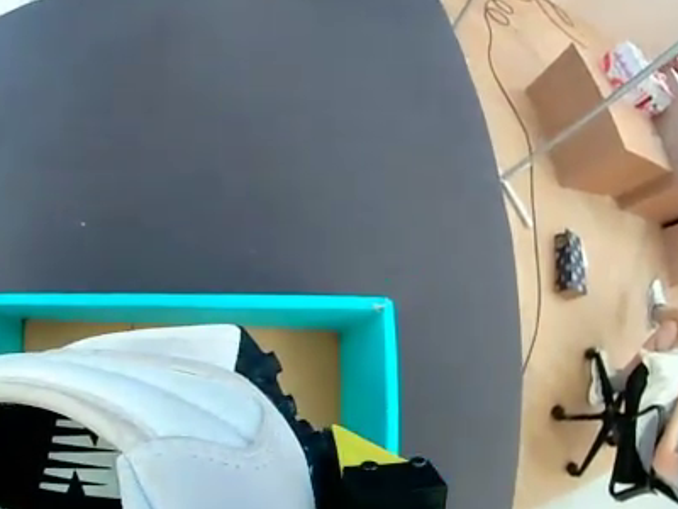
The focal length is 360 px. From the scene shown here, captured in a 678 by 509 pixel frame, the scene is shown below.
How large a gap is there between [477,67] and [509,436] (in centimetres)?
179.0

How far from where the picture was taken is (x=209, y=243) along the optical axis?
35.3 centimetres

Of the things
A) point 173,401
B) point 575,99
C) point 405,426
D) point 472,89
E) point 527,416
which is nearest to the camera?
point 173,401

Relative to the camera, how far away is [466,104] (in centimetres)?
48.3

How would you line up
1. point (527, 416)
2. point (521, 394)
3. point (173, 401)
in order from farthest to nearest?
1. point (527, 416)
2. point (521, 394)
3. point (173, 401)

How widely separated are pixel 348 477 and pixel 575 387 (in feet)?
5.499

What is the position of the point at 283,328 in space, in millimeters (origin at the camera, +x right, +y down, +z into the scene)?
(-53, 72, 342)

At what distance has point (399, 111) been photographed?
1.472 ft

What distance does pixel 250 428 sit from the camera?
0.068 metres

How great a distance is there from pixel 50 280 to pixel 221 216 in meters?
0.214

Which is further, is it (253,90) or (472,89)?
(472,89)

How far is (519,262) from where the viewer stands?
1.338 meters

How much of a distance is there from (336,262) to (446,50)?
420 millimetres

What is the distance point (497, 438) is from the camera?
0.368 meters

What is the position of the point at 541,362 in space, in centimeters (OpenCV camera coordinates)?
(84.1, 41.2, 125.4)

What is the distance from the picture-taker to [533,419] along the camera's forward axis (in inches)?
46.72

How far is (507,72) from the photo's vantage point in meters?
1.653

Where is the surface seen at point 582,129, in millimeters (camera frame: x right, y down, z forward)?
(1155, -610, 1335)

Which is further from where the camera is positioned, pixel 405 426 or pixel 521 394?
pixel 521 394

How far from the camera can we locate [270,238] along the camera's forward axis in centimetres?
36.8

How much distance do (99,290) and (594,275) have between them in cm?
188.7

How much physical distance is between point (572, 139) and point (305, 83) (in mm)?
1572

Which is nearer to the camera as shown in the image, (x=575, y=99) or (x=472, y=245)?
(x=472, y=245)
